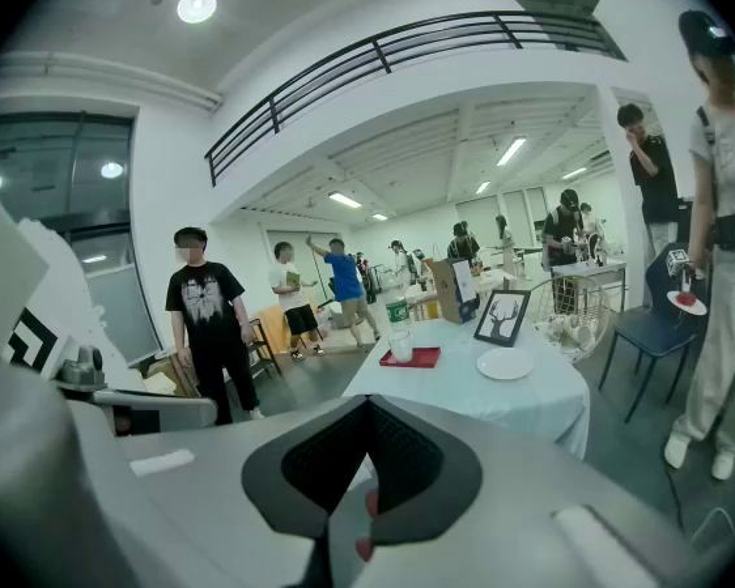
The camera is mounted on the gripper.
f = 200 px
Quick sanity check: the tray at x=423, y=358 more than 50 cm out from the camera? yes
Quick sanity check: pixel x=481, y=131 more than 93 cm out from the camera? yes
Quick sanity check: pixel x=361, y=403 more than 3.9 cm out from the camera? yes
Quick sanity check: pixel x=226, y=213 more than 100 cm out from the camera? yes
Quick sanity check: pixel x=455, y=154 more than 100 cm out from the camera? yes
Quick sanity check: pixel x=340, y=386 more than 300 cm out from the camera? no
